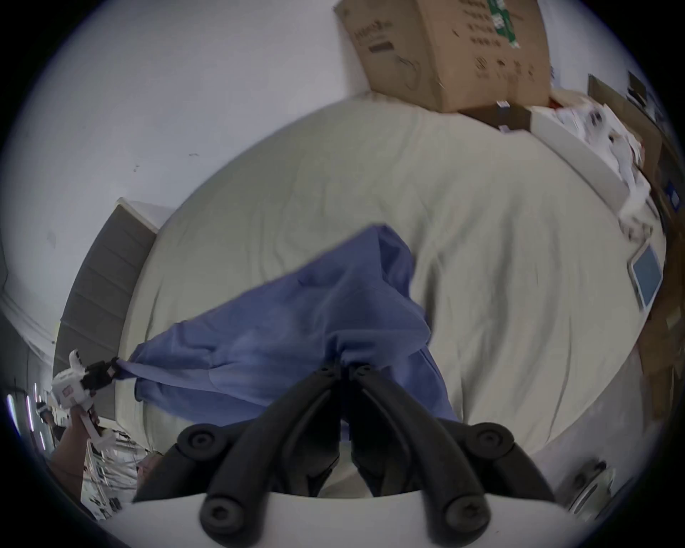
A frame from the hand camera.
Of the two, the point at <427, 177> and the point at <422, 118>, the one nearest the camera is the point at <427, 177>.
The distance from the camera to the point at <476, 211> is 8.2 inches.
From where the picture was taken, the point at <506, 185> is about 8.2 inches away.
In this photo, of the point at <495, 183> and the point at <309, 390>, the one closer to the camera is the point at <309, 390>.
Seen from the camera, the point at <463, 310> lies at a depth of 6.5 inches.
